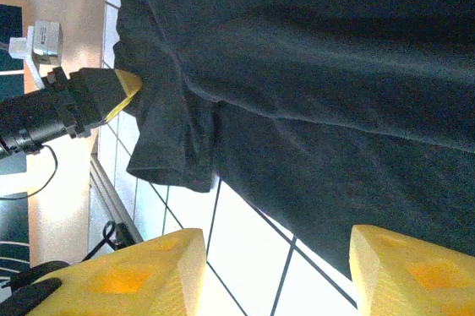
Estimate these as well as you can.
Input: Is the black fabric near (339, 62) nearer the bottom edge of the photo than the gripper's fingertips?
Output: No.
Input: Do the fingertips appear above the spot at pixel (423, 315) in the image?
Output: Yes.
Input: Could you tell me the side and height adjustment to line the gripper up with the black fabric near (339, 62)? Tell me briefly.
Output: 0.038 m right and 0.015 m up, roughly.
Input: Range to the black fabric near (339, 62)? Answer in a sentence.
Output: The black fabric near (339, 62) sits about 0.196 m away.
